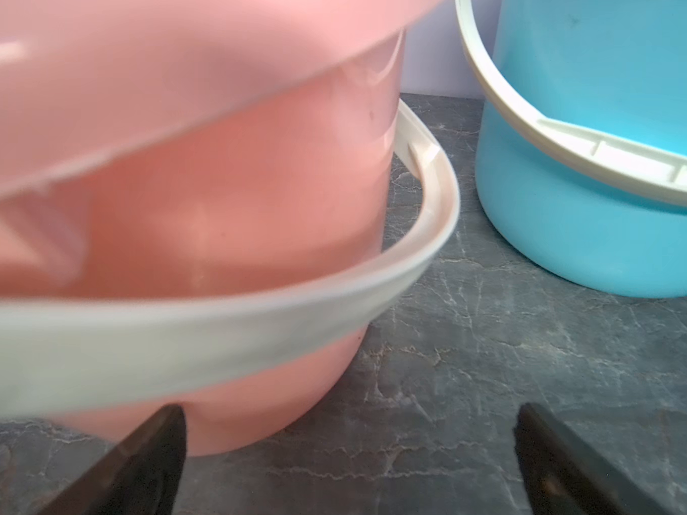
Prompt: L/R offset to the teal plastic bucket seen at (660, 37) from the tips?
Response: 10.7 cm to the right

Prompt: If the hand keeps moving straight where it points, how far until the fingertips are level with the teal plastic bucket?
Response: 6.7 cm

Prompt: To point my fingers straight at the teal plastic bucket, up or down in my image?
Response: up

